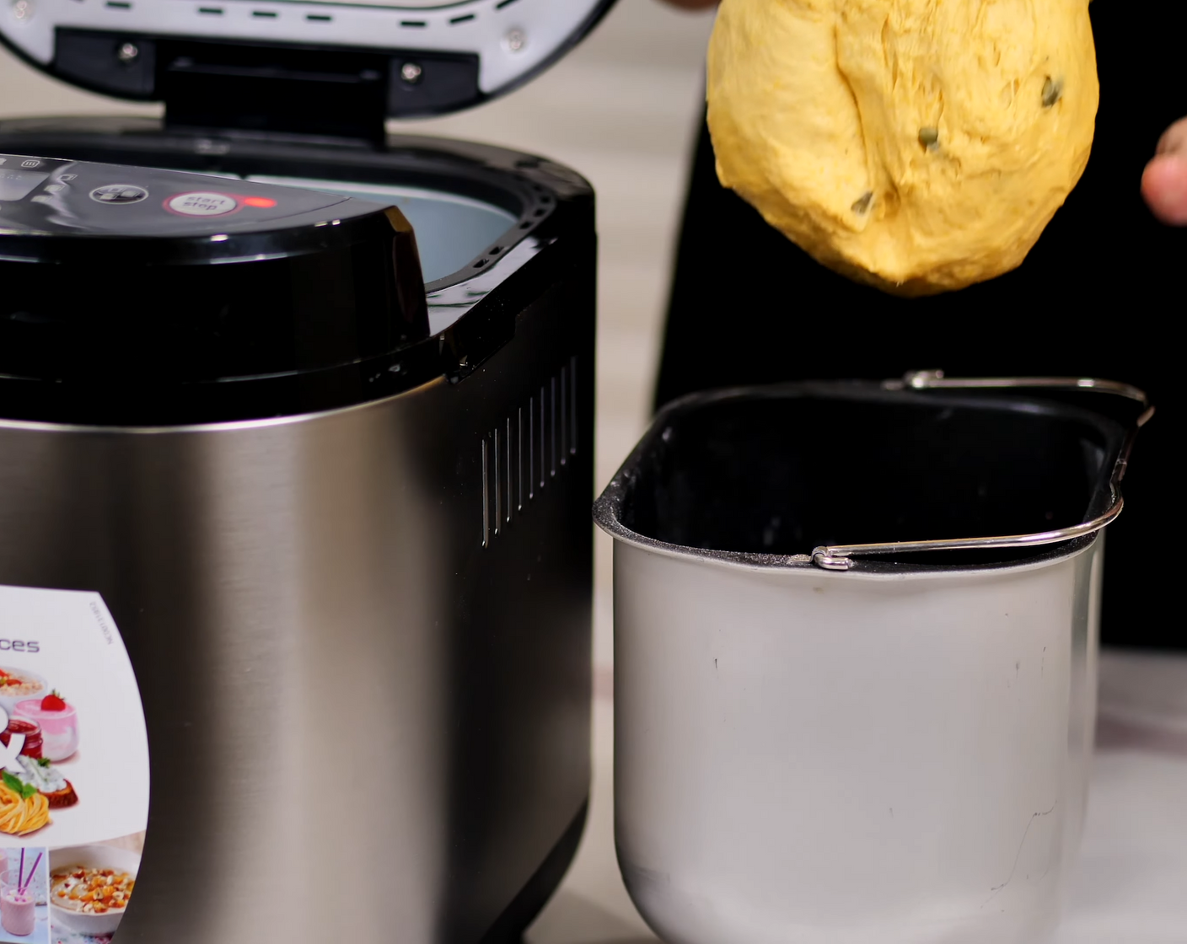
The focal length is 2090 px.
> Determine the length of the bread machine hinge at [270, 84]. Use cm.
15.5 cm
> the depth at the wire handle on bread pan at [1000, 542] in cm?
58.2 cm
